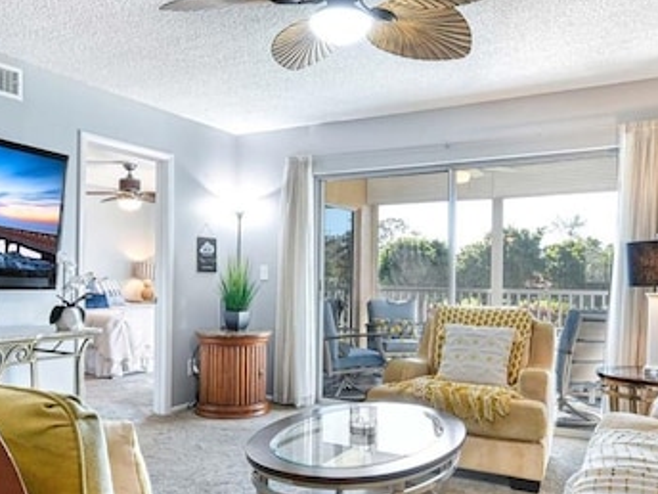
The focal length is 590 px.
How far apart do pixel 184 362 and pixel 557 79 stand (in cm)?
344

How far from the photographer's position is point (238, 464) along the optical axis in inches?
134

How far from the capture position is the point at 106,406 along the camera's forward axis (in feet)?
15.5

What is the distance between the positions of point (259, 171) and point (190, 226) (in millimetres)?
914

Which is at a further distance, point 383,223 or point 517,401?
point 383,223

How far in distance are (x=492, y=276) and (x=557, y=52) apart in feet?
5.81

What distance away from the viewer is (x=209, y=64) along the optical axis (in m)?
3.65

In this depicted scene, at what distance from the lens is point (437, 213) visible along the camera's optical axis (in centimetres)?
497

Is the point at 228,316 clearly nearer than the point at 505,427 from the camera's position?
No

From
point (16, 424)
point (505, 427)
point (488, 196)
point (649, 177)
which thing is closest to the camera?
point (16, 424)

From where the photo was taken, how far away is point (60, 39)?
320cm

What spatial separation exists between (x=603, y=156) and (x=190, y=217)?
3133 millimetres

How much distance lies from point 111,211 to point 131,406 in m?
4.70

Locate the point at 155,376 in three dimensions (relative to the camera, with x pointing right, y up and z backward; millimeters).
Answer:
(-1406, -1046, -4647)

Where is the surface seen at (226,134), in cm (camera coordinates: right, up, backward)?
(-95, 102, -543)

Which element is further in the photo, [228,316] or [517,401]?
[228,316]

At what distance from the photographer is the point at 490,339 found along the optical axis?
370 centimetres

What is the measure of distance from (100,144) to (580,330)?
3.78 meters

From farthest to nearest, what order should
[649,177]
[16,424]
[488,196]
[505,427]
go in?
1. [488,196]
2. [649,177]
3. [505,427]
4. [16,424]

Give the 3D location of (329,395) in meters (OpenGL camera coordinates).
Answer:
(-0.01, -1.34, -5.34)

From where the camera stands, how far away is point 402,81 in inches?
162

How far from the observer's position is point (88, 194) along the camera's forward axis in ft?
25.6

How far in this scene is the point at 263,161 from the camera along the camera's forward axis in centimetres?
546
